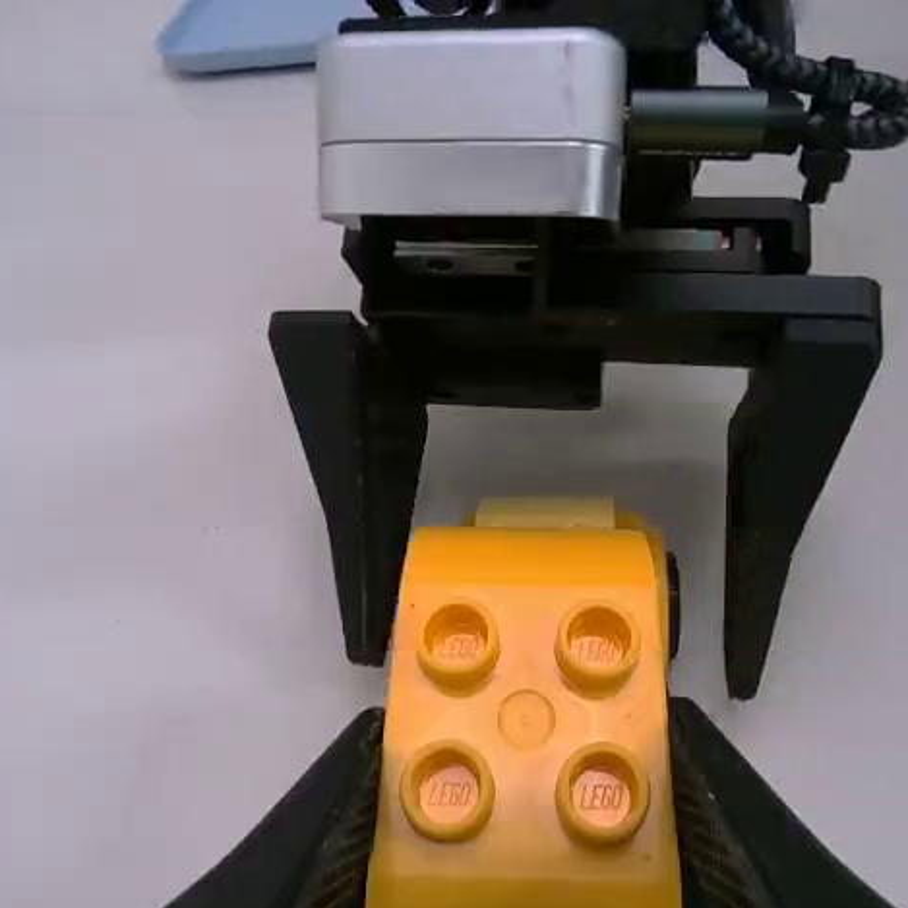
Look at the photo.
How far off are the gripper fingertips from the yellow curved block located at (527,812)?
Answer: 1.5 centimetres
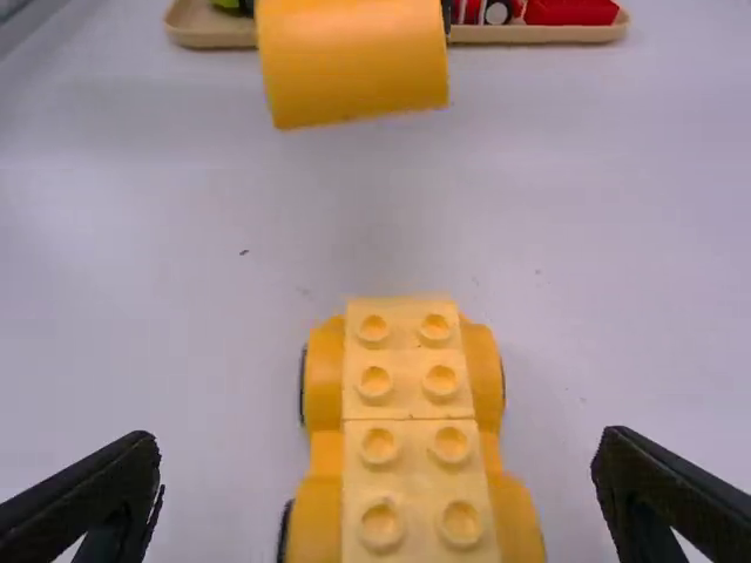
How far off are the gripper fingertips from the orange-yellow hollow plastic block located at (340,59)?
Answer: 7.6 centimetres
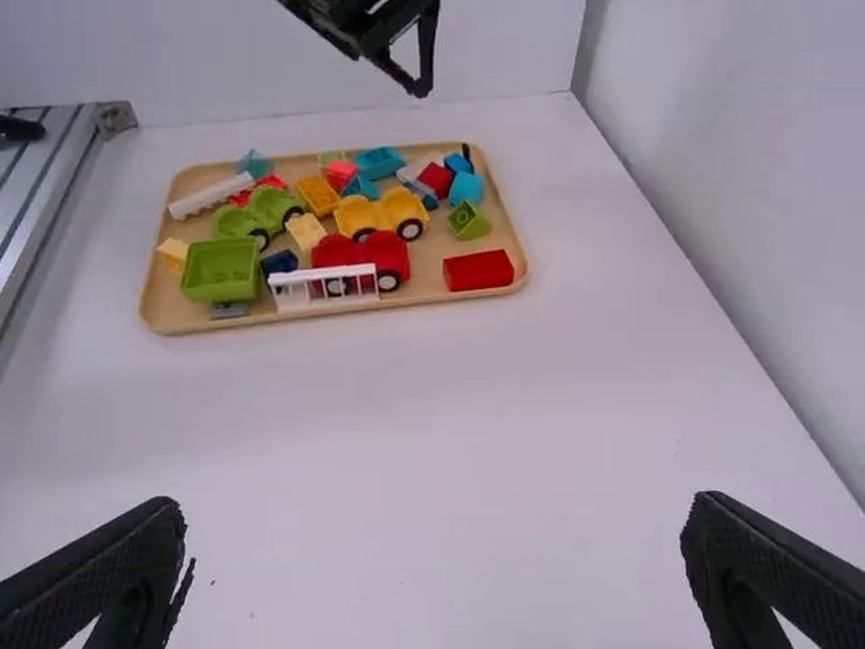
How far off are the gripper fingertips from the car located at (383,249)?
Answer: 44.5 centimetres
